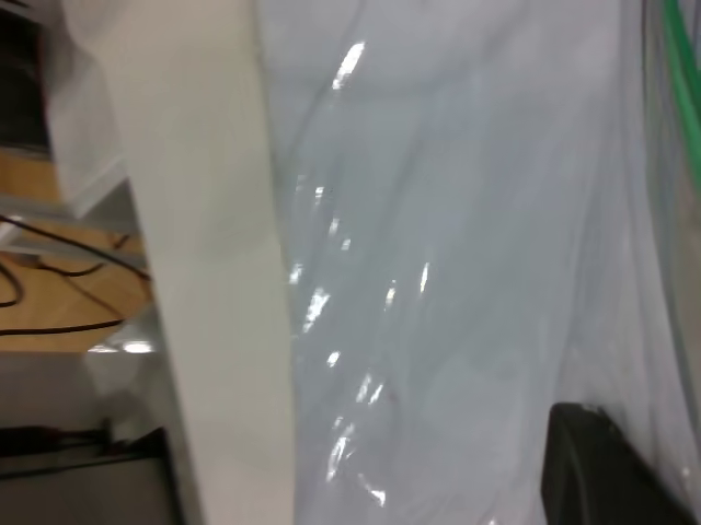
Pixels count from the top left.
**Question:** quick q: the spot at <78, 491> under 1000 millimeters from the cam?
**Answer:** yes

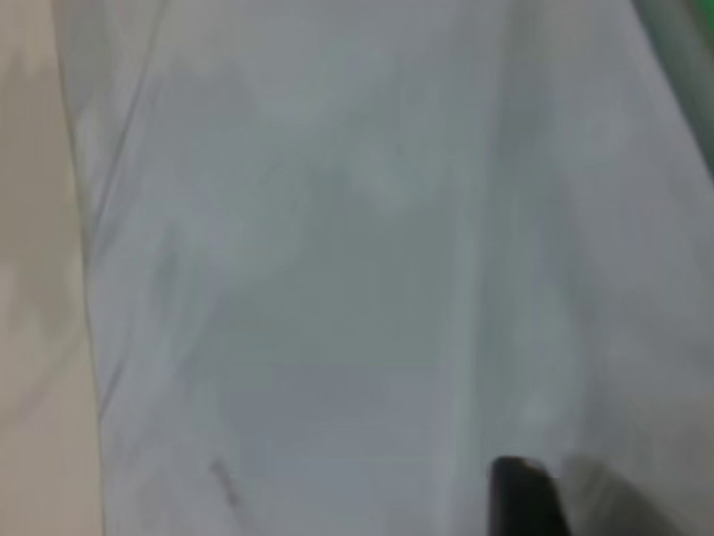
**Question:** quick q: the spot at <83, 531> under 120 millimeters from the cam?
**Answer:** no

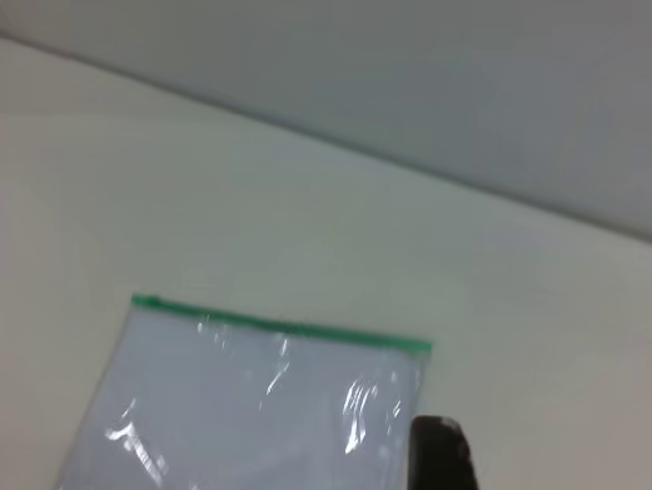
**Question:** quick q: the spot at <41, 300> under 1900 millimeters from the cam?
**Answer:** yes

